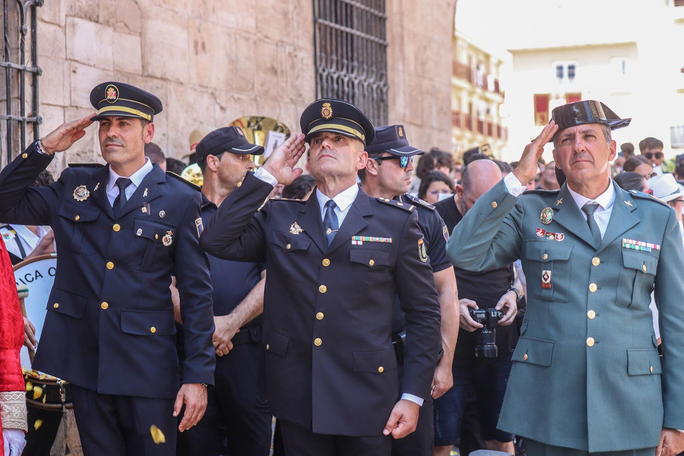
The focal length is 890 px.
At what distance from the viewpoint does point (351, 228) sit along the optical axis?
374cm

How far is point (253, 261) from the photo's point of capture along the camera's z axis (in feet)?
13.1

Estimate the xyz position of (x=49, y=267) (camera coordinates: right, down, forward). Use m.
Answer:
(-1.59, 0.22, 4.82)

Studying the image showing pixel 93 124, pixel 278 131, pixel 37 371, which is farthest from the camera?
pixel 278 131

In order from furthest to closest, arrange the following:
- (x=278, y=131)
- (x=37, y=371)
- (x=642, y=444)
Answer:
(x=278, y=131), (x=37, y=371), (x=642, y=444)

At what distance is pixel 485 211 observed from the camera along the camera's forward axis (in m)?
3.60

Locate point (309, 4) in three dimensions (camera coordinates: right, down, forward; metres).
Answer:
(-0.39, -2.67, 10.61)

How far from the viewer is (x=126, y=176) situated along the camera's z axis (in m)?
4.18

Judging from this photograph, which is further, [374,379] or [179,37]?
[179,37]

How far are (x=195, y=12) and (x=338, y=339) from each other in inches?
228

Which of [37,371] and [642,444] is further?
[37,371]

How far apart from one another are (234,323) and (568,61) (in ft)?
156

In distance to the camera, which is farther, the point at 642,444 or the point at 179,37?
the point at 179,37

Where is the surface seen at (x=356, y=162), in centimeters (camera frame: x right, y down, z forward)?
(6, -29, 391)

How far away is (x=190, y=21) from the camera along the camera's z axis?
337 inches

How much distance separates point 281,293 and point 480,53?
51302 mm

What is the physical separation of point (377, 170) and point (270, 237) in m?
1.41

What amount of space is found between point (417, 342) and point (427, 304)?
17 cm

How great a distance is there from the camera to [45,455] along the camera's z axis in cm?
514

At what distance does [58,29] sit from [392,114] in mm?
6340

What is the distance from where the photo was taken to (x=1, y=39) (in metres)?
6.63

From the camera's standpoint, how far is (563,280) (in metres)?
3.56

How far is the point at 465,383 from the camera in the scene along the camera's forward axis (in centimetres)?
544
